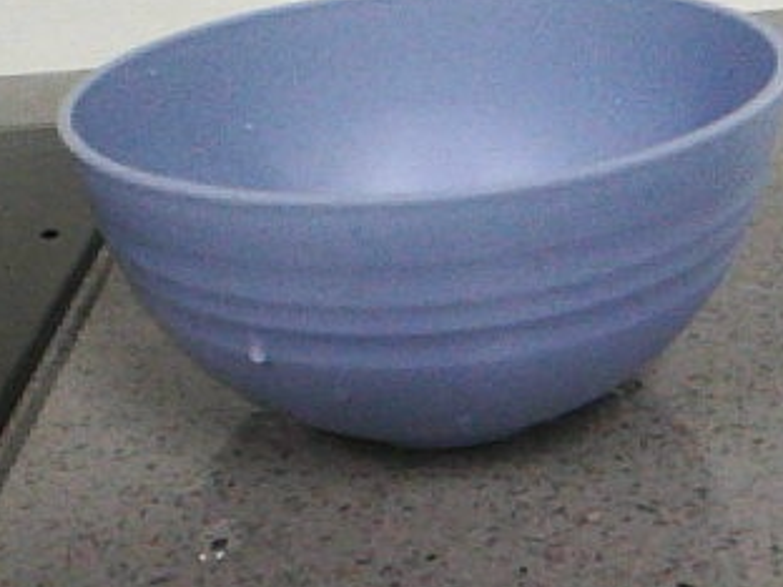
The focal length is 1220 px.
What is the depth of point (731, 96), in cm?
26.3
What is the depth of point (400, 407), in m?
0.227
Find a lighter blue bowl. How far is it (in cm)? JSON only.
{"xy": [422, 216], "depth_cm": 19.4}
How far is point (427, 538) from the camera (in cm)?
23.7
